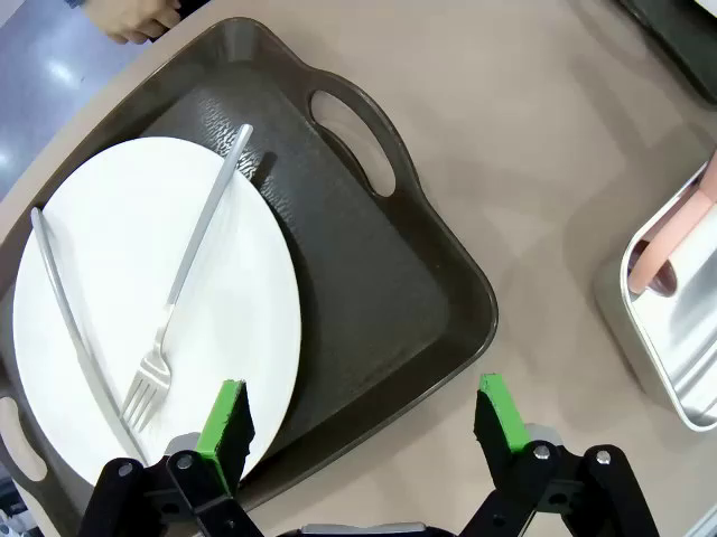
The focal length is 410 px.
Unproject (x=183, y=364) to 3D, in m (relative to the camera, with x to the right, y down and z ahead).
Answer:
(-0.119, 0.061, 0.255)

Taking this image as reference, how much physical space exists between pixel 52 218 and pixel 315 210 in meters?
0.225

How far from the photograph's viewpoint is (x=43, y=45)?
1.428 meters

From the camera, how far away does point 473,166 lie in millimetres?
248

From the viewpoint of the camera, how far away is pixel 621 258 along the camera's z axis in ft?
0.593

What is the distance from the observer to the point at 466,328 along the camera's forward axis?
23.5cm

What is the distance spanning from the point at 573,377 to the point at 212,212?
25.0 cm

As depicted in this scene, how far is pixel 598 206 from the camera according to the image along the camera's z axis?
234 millimetres

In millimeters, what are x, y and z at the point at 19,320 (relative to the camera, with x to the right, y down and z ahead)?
(-288, 39, 258)

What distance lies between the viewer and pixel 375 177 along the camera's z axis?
0.255 metres

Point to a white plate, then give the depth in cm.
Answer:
(156,312), 26.0 cm

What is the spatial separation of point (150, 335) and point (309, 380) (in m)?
0.120

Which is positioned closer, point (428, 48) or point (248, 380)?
point (248, 380)

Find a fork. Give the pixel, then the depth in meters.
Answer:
(195, 242), 0.246 meters

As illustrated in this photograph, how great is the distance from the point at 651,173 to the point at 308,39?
0.273m

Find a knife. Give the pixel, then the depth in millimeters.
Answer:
[72, 323], 262 millimeters

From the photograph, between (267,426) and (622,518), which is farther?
(267,426)

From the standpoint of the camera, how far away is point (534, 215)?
0.785ft

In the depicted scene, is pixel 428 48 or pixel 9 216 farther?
pixel 9 216

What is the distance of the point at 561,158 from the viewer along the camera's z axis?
0.241 meters
